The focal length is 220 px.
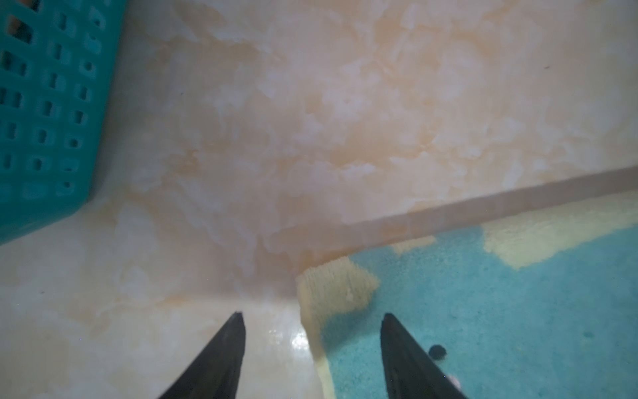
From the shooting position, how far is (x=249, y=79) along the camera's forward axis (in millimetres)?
119

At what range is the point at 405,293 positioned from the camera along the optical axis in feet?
0.383

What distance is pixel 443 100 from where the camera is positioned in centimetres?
11.5

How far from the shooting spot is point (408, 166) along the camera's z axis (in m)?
0.117

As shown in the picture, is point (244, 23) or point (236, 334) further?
point (244, 23)

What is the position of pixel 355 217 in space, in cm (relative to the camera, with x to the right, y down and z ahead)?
(2.3, 1.0, 12.0)

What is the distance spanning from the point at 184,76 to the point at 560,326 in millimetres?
226

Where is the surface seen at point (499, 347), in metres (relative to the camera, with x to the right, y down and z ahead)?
(0.095, 0.070, 0.112)

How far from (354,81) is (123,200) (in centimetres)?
14.1

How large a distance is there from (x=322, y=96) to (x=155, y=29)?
9.6 centimetres

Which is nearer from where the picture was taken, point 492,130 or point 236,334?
point 236,334

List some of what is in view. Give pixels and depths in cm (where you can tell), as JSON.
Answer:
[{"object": "blue mesh basket", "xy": [45, 103]}, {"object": "towel", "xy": [500, 311], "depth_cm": 11.2}]

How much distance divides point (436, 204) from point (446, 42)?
0.253 feet

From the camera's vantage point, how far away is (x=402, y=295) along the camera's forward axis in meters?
0.117

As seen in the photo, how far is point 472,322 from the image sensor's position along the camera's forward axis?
0.372ft

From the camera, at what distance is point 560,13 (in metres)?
0.110

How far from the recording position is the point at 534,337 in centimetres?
11.1
